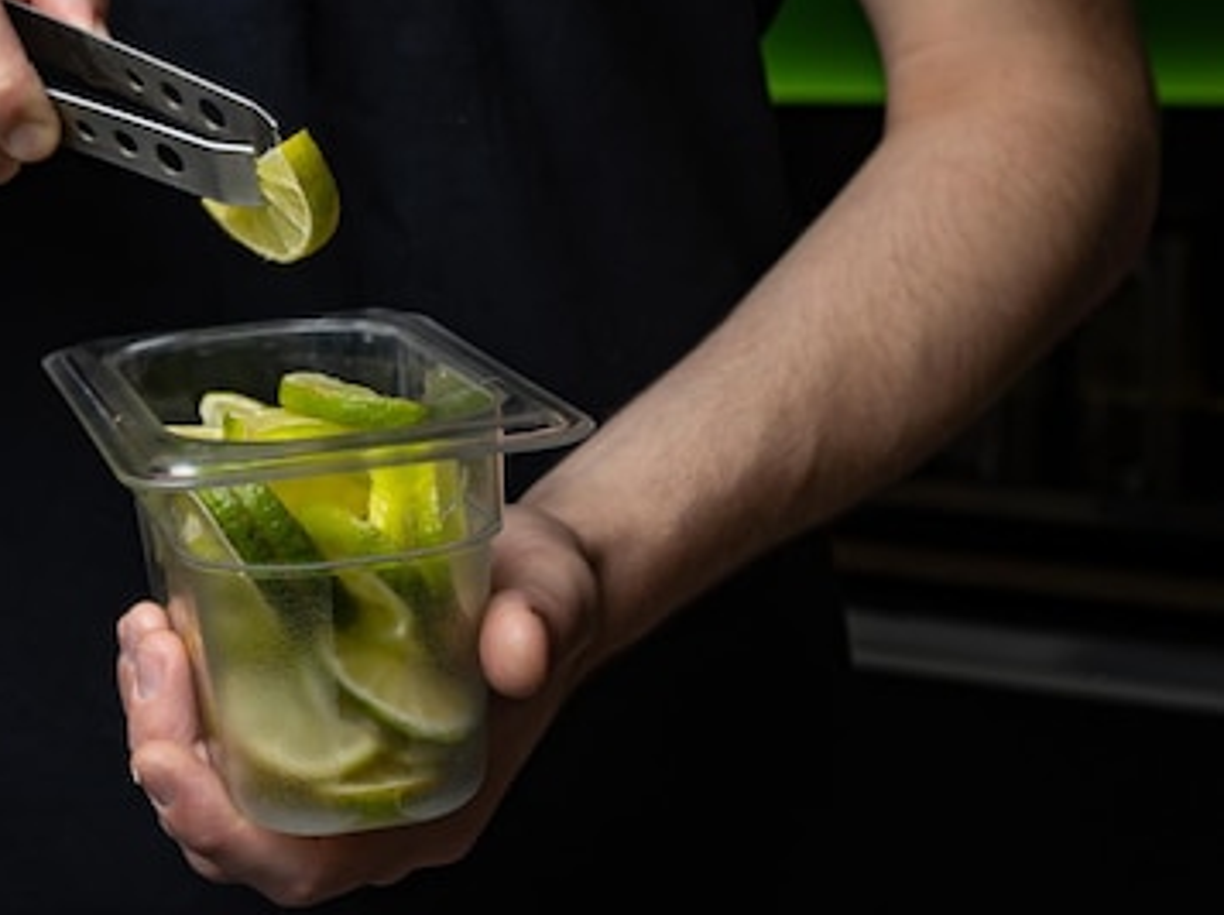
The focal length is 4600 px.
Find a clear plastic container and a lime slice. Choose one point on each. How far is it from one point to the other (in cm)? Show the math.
Clear plastic container: at (320, 550), depth: about 109.9 cm
Lime slice: at (406, 687), depth: about 110.9 cm
Gap across the image: about 4.0 cm
Depth gap = 110.9 - 109.9 = 1.0 cm
Straight-line distance = sqrt(gap across the image^2 + depth gap^2) = sqrt(4.0^2 + 1.0^2) = 4.1 cm
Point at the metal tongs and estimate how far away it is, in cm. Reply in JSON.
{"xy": [149, 111], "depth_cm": 122.2}
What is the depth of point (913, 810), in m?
2.464
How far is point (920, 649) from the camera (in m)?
2.490
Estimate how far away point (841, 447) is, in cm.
131.0
